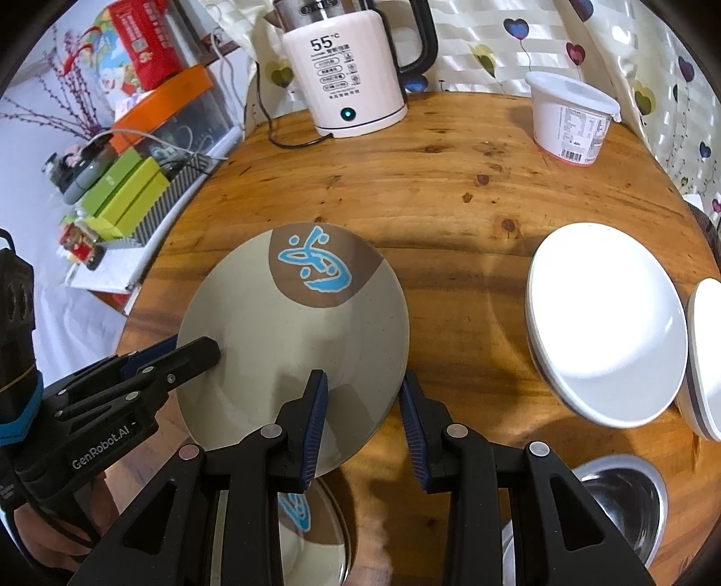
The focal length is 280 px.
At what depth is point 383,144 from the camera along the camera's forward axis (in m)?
0.30

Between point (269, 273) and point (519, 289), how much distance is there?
0.557 feet

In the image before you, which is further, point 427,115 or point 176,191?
point 176,191

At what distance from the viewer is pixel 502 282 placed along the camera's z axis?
17.9cm

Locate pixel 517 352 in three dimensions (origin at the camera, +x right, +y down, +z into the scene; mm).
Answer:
(100, 30, 155)

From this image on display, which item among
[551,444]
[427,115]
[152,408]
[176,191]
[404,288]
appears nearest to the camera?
[152,408]

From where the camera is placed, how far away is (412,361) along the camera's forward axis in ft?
0.56

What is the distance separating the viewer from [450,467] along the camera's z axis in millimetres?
66

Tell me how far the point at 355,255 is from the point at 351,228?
0.10 m

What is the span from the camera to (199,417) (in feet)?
0.44

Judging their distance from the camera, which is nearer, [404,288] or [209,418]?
[209,418]

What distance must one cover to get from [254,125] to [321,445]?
1.973ft

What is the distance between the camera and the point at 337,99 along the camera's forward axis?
0.936 feet

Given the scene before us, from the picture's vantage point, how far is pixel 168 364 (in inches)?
4.75

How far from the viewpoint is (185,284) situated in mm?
274

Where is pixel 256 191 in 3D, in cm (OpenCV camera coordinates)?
(-13.5, -14.9, 32.2)

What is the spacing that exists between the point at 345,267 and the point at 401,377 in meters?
0.07

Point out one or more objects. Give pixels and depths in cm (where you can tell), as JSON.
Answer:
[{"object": "white tub", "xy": [572, 117]}, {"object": "steel bowl", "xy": [618, 501]}, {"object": "white kettle", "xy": [347, 72], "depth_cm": 25.0}]
